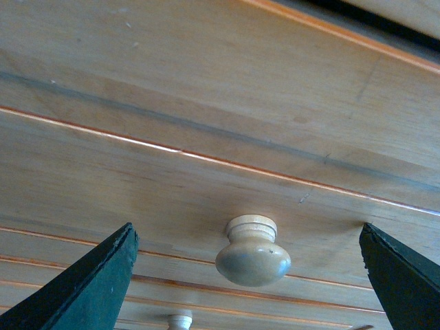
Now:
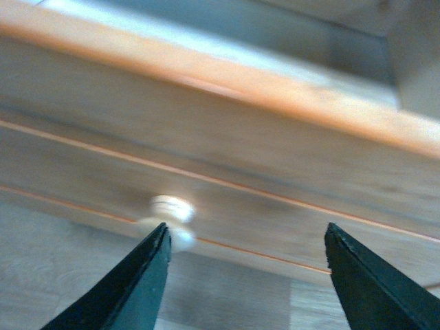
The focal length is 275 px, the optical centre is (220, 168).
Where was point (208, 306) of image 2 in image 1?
out of view
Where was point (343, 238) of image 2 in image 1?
on the gripper
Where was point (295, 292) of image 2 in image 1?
out of view
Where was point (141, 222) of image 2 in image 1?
moved
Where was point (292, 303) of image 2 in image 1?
out of view
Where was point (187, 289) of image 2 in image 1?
out of view
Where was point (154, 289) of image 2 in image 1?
on the gripper
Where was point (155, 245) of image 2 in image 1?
on the gripper
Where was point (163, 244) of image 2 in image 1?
on the gripper
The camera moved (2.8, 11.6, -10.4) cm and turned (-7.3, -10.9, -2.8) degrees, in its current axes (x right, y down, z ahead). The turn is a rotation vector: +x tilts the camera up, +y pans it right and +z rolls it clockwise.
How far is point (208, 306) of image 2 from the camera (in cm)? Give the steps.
Match in image 1: out of view, so can't triangulate
Estimated depth ≈ 40.4 cm
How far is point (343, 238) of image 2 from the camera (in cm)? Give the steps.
Match in image 1: it moves with the camera, so can't triangulate
Estimated depth ≈ 8.6 cm
